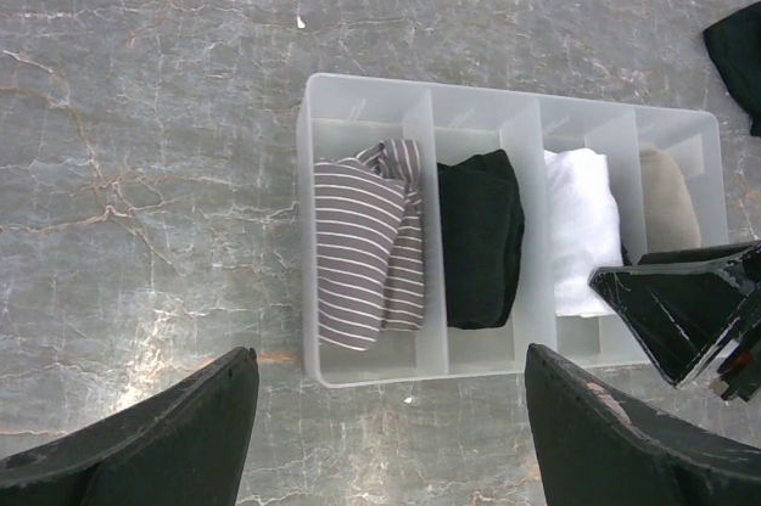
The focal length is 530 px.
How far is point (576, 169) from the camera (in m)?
0.319
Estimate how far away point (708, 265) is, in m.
0.242
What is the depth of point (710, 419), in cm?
41.2
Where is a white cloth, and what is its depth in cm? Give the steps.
Pixel: (583, 207)
Endpoints: (579, 150), (591, 315)
Apparent size = √((591 - 579)² + (315 - 150)²) = 165 px
Physical size ≈ 10.2 cm
Depth = focal length × physical size / apparent size = 530 × 10.2 / 165 = 32.8 cm
